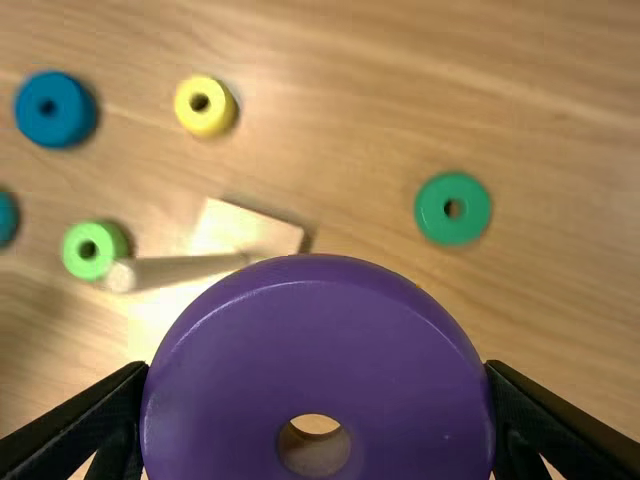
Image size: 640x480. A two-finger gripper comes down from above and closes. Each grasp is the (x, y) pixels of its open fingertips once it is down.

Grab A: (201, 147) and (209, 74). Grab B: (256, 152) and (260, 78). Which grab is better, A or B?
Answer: A

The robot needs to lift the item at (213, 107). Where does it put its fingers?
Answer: [[182, 140], [237, 81]]

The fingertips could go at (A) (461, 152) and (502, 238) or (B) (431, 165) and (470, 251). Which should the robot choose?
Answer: B

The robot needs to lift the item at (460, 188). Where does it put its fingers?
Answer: [[431, 163], [464, 256]]

